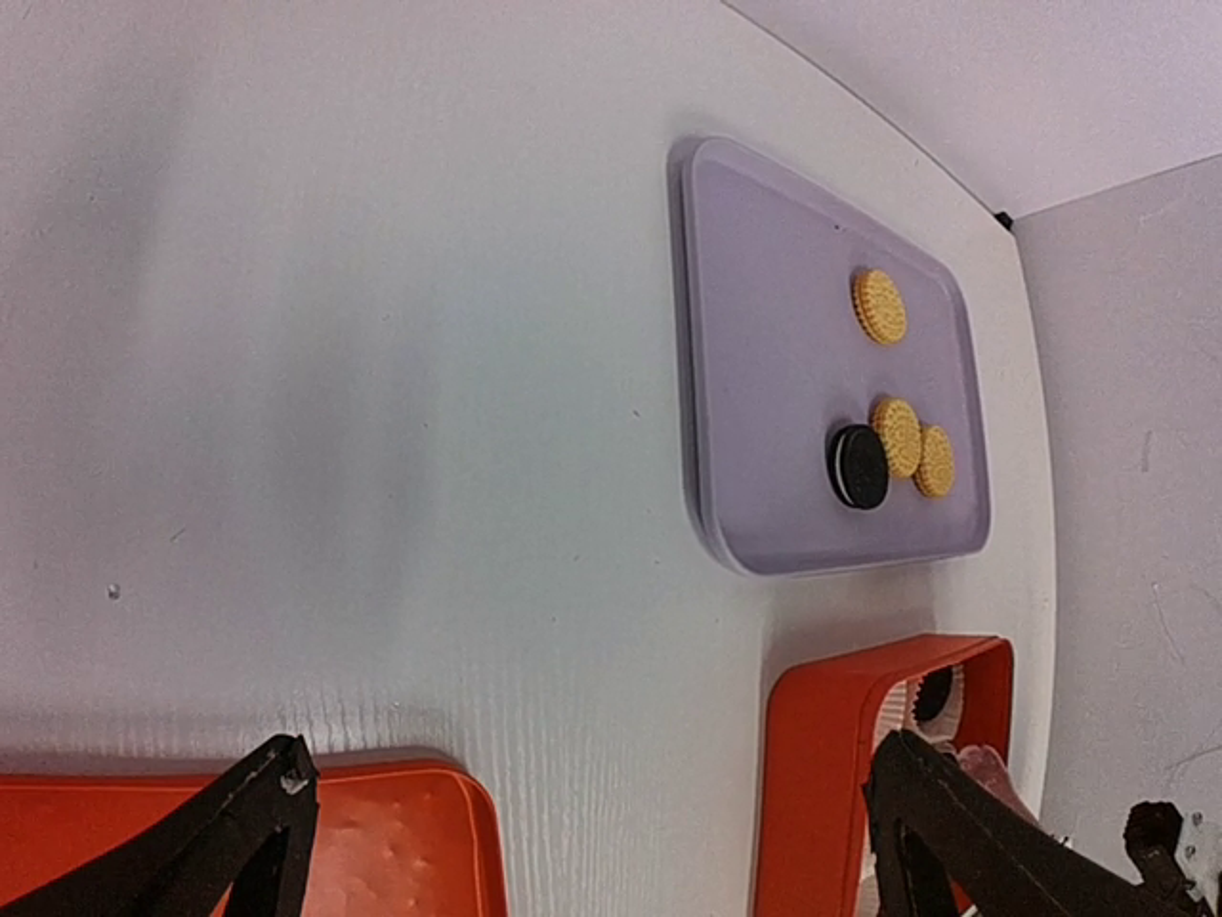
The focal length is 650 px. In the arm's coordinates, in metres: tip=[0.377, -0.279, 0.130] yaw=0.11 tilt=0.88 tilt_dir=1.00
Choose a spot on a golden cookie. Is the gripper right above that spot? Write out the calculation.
Golden cookie: pixel (892, 419)
Spot straight below the gripper: (360, 675)
Offset right in the image: about 0.289 m
Offset up in the image: about 0.120 m
Image right, in the arm's axes = (cos(yaw), sin(yaw)) = (cos(0.11), sin(0.11)) = (0.994, 0.110)
Image up, in the arm's axes = (-sin(yaw), cos(yaw)) = (-0.110, 0.994)
Move = offset right * image right + offset up * image up = 0.289 * (0.994, 0.110) + 0.120 * (-0.110, 0.994) = (0.274, 0.151) m
Target = tip + move = (0.377, -0.279) + (0.274, 0.151) = (0.651, -0.128) m
Distance to move = sqrt(0.274^2 + 0.151^2) = 0.313 m
Lined up (within 0.02 m)? 0.313 >= 0.02, so no
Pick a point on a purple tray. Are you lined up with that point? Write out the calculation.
Purple tray: pixel (787, 371)
Spot straight below the gripper: (360, 675)
Offset right in the image: about 0.203 m
Offset up in the image: about 0.134 m
Image right, in the arm's axes = (cos(yaw), sin(yaw)) = (cos(0.11), sin(0.11)) = (0.994, 0.110)
Image up, in the arm's axes = (-sin(yaw), cos(yaw)) = (-0.110, 0.994)
Move = offset right * image right + offset up * image up = 0.203 * (0.994, 0.110) + 0.134 * (-0.110, 0.994) = (0.187, 0.156) m
Target = tip + move = (0.377, -0.279) + (0.187, 0.156) = (0.564, -0.123) m
Distance to move = sqrt(0.187^2 + 0.156^2) = 0.244 m
Lined up (within 0.02 m)? 0.244 >= 0.02, so no
